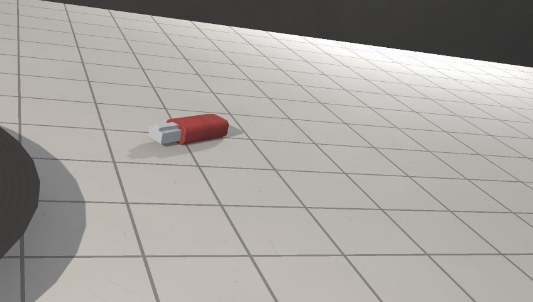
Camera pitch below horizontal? 20 deg
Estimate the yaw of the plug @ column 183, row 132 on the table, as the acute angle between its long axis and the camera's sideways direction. 48 deg
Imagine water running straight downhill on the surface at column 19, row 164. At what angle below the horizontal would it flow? 11 deg
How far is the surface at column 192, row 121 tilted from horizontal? 0 deg
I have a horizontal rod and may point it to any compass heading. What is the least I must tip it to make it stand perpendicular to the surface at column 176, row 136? 0 deg
